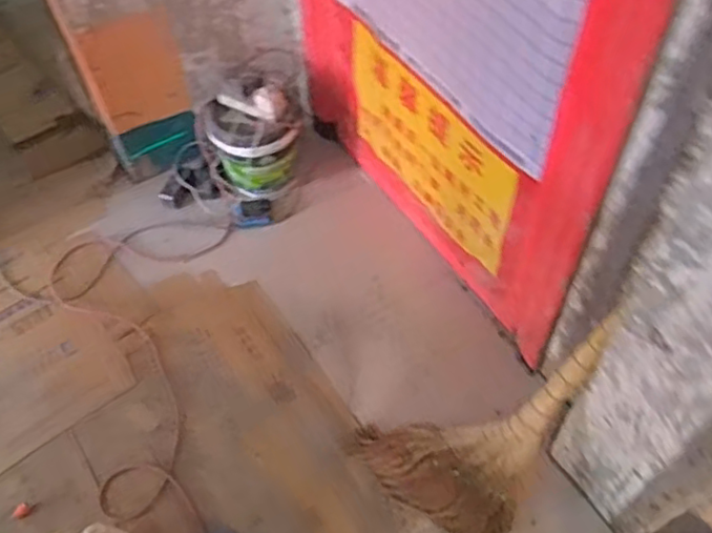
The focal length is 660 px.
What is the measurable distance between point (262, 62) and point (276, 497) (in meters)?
1.198

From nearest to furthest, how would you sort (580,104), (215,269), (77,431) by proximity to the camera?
(580,104) → (77,431) → (215,269)

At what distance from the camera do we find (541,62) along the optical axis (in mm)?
1057

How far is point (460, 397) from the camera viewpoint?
1532 millimetres

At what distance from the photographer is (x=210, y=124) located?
173.1cm

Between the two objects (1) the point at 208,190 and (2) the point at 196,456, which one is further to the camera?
(1) the point at 208,190

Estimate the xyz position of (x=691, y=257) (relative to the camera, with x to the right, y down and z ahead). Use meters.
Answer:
(0.423, -0.012, 0.815)

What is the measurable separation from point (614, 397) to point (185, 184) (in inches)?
50.02

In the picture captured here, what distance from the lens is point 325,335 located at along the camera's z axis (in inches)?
64.36

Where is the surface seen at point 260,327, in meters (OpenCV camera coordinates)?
(-0.235, 0.152, 1.637)

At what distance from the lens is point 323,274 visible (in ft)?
5.592

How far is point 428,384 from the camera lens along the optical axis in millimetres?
1563

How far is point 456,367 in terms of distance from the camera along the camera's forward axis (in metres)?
1.576

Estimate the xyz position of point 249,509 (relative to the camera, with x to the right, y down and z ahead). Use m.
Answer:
(-0.225, 0.514, 1.378)

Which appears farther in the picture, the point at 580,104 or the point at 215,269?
the point at 215,269

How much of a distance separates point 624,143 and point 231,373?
100.6 centimetres

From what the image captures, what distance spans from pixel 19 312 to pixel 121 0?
0.795 m

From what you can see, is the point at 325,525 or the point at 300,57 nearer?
the point at 325,525

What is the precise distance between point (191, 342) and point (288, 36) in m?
0.889

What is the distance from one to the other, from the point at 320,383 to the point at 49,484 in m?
0.623

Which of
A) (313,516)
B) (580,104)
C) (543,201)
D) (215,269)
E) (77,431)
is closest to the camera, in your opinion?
(580,104)

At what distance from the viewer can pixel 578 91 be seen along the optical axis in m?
1.023

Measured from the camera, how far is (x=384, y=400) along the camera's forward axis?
154.8 cm
